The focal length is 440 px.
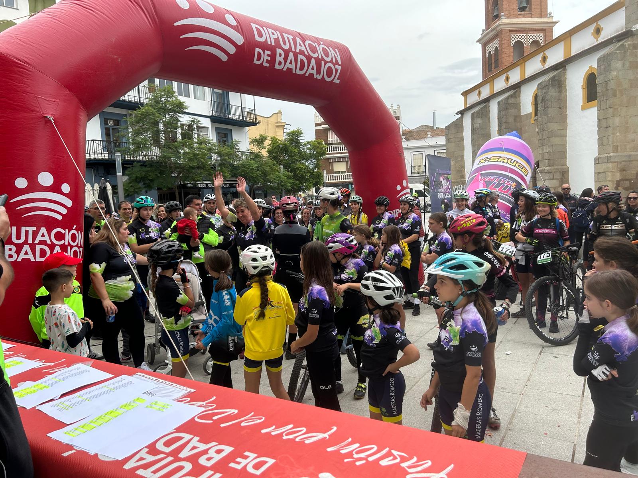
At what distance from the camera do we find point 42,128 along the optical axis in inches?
169

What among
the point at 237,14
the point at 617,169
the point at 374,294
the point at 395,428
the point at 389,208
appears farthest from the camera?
the point at 617,169

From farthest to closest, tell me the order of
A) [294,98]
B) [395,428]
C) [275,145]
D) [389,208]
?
[275,145], [389,208], [294,98], [395,428]

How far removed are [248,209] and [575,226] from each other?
7606 mm

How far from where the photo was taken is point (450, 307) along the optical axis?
116 inches

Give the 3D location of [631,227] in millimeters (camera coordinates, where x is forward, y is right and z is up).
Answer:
(6773, 4790, 174)

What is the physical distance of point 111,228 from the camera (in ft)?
13.9

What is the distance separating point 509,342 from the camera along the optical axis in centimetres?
595

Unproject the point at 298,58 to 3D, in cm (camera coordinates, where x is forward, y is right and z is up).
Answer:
(692, -32, 282)

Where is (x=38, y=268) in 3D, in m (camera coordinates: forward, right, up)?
(4.24, -2.69, -0.28)

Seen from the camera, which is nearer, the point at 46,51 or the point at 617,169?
the point at 46,51

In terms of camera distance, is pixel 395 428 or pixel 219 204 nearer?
pixel 395 428

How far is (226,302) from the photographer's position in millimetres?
4160

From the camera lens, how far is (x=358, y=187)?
9492 mm

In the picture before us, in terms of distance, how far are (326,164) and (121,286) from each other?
65850 mm

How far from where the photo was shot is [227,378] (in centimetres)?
424

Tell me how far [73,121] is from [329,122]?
500cm

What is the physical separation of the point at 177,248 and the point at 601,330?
11.6 feet

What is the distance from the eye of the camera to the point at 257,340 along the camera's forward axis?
12.2 ft

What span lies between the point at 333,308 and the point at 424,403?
3.82ft

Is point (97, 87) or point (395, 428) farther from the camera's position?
point (97, 87)

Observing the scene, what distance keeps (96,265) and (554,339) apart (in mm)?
5577

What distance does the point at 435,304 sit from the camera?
3443 millimetres
